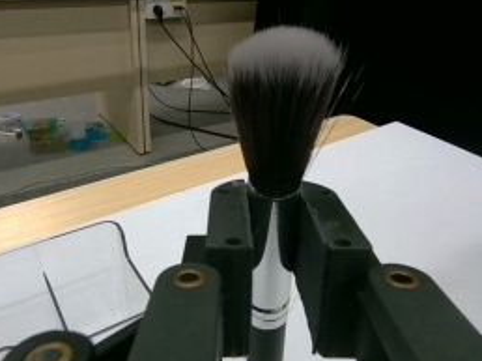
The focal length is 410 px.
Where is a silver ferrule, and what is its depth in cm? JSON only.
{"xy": [271, 287], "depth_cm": 9.7}
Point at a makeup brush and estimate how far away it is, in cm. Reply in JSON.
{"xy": [284, 64], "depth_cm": 8.0}
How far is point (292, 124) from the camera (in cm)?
8.3
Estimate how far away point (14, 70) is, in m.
1.297
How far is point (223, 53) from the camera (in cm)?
175.6
